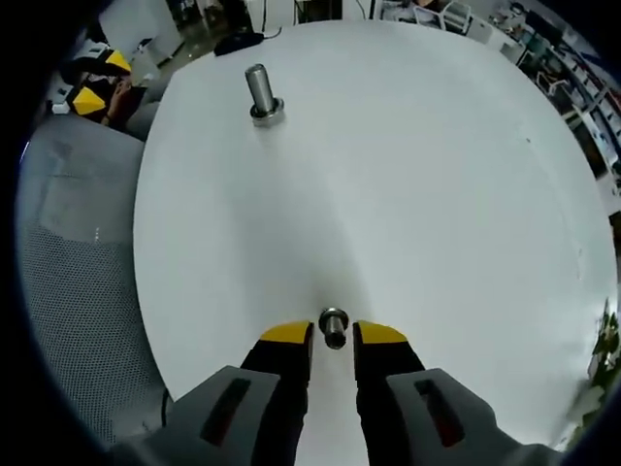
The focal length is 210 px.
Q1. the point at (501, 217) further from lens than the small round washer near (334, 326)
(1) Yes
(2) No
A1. 1

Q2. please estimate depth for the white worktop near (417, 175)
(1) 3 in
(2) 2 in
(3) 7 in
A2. 3

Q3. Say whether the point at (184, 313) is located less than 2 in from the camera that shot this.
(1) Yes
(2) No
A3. 2

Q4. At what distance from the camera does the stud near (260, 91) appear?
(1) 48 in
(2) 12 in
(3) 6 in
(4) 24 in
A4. 3

